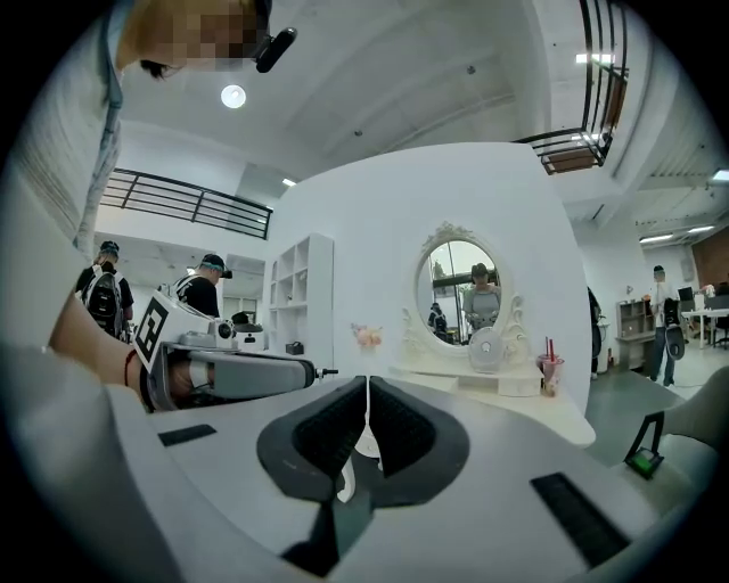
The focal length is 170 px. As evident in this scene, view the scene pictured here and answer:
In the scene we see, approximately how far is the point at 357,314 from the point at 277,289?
3.378ft

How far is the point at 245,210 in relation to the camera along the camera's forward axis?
2.999 meters

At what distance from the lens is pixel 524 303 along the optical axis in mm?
609

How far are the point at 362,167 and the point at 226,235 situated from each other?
9.647 ft

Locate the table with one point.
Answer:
[514, 409]

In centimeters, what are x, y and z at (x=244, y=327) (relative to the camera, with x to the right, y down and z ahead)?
(-179.4, 51.0, 217.1)

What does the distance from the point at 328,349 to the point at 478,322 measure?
3.721 ft

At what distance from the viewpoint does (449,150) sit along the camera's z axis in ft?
3.012

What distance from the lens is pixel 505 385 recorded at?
529 mm

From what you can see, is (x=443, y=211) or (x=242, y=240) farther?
(x=242, y=240)

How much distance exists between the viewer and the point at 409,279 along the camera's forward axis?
1.007 m

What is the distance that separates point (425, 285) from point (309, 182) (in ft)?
7.783

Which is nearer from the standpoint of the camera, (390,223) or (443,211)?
(443,211)

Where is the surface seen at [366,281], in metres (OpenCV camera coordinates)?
(-0.009, -0.078, 1.258)

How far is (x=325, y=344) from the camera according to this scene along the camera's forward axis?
1.382 m

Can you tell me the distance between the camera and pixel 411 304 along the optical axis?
3.225 feet

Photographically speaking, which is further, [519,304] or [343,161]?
[343,161]

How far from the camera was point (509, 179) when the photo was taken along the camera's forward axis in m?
0.671
